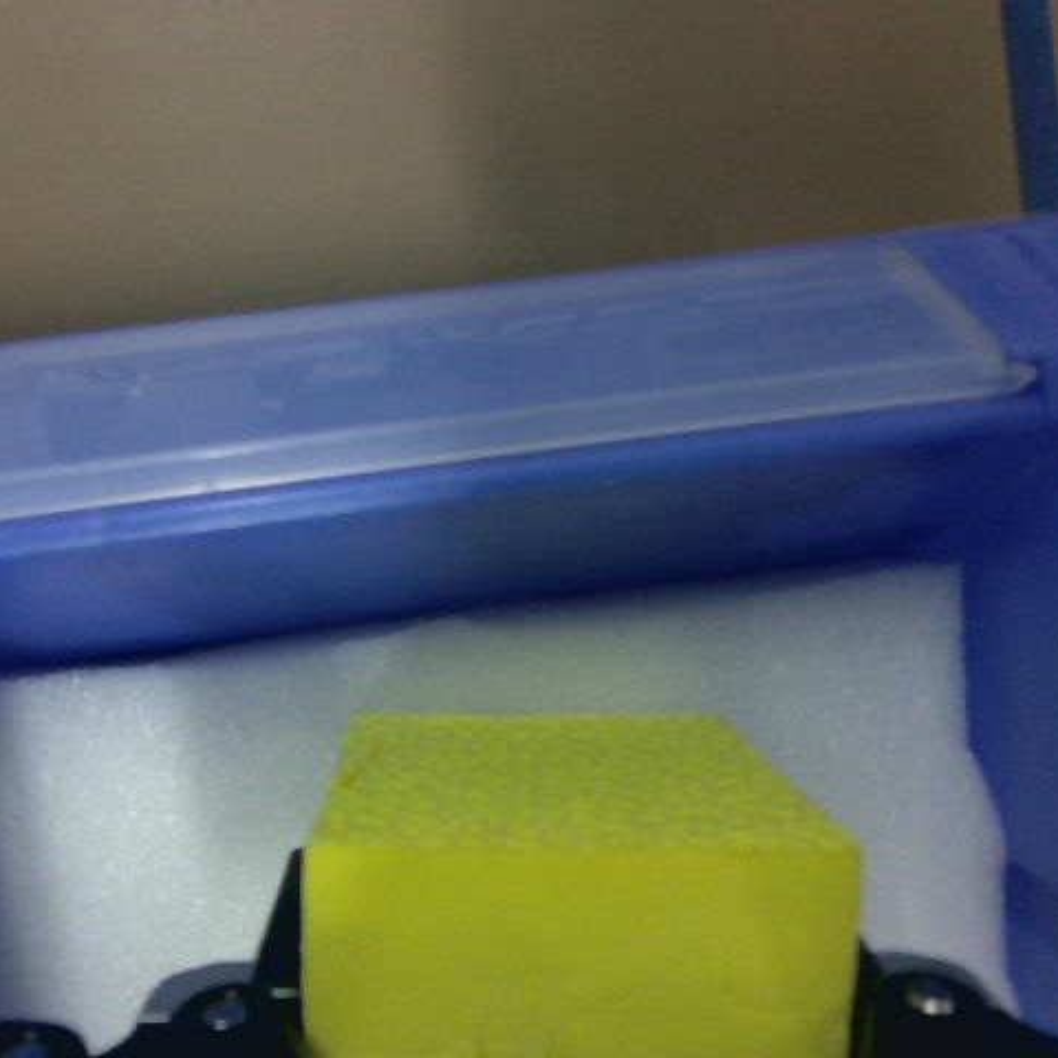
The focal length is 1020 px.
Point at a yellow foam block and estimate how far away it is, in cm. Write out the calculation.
Position in the image: (558, 887)
Endpoints: (305, 886), (858, 886)
Span in the image = 858 − 305 = 553 px
Physical span ≈ 5.7 cm
Depth = focal length × physical span / span in the image = 1020 × 5.7 / 553 = 10.5 cm
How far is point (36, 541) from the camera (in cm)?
12.8
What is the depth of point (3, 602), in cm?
14.3
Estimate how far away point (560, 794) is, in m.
0.12
